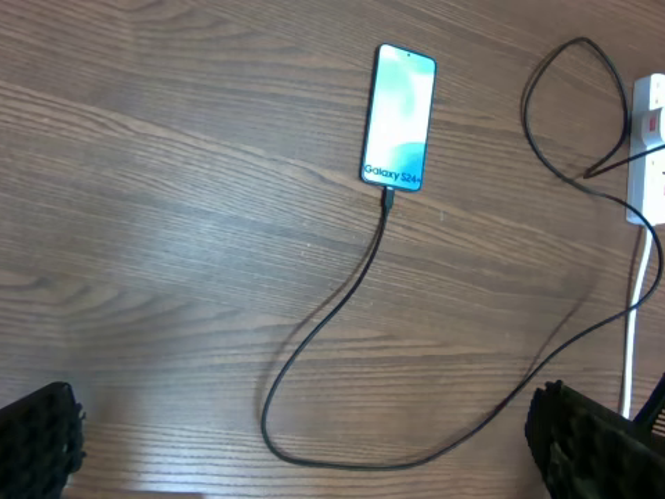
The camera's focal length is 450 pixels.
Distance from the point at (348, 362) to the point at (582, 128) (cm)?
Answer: 44.9
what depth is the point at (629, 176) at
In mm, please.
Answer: 660
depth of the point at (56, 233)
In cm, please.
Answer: 38.1
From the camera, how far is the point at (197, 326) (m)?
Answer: 0.430
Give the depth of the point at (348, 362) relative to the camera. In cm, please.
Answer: 49.4
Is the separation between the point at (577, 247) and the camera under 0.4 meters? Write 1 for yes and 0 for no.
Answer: 0
